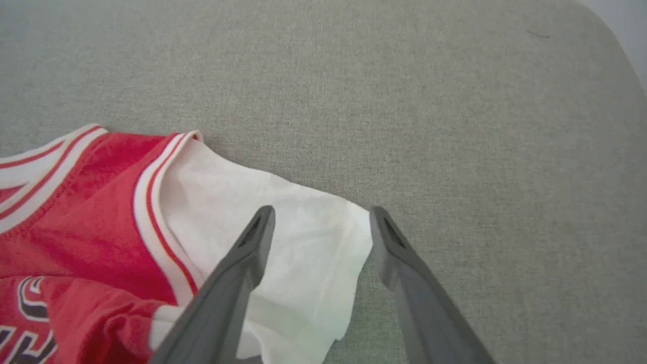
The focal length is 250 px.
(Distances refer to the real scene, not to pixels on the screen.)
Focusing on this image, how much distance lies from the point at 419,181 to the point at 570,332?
0.119 m

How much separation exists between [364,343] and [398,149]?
0.116 m

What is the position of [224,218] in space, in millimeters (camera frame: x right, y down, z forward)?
(-53, 21, 138)

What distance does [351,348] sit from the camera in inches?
5.09

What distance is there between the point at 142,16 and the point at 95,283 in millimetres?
230

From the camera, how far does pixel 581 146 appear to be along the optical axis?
0.172 meters

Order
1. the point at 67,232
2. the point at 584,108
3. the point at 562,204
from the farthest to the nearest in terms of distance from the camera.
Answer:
the point at 584,108 → the point at 562,204 → the point at 67,232

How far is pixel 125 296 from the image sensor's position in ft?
0.360

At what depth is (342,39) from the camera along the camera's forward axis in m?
0.201

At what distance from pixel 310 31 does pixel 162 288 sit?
211 mm

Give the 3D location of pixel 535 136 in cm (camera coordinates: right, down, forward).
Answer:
(15.3, -3.2, 17.3)

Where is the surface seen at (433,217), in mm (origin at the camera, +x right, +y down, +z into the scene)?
(68, 22, 150)

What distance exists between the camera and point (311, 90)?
181 millimetres

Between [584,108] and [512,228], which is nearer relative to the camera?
[512,228]

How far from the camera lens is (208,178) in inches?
5.72

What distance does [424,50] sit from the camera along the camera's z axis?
0.198 m

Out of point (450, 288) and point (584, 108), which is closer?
point (450, 288)

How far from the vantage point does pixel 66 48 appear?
0.205 metres

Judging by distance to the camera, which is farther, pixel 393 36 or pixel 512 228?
pixel 393 36

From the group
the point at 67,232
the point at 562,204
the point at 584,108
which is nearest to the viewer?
the point at 67,232

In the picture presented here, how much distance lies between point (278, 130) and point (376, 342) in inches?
5.44

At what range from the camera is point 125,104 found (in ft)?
0.583

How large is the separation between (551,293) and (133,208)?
23.7 centimetres
